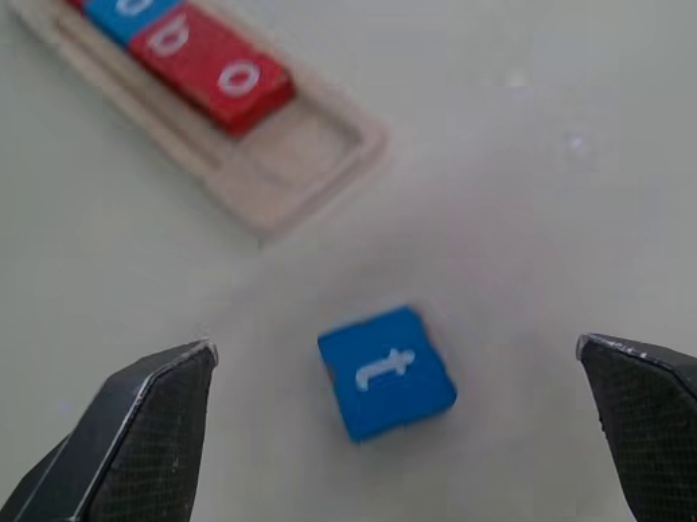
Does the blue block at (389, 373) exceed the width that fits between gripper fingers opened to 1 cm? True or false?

True

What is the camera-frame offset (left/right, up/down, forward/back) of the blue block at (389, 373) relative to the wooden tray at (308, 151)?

Right by 2.5 cm, down by 7.2 cm and back by 4.7 cm

